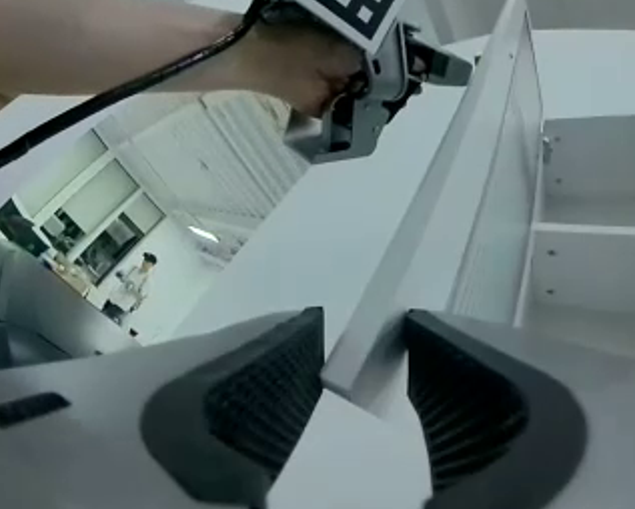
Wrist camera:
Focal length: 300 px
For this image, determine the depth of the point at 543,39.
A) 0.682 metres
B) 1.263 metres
B
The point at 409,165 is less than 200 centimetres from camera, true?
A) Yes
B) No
A
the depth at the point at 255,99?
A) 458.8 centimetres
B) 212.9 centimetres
B
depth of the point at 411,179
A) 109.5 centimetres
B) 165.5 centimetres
A
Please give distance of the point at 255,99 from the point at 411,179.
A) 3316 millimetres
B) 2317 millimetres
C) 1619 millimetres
C
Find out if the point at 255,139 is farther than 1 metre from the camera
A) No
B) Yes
B
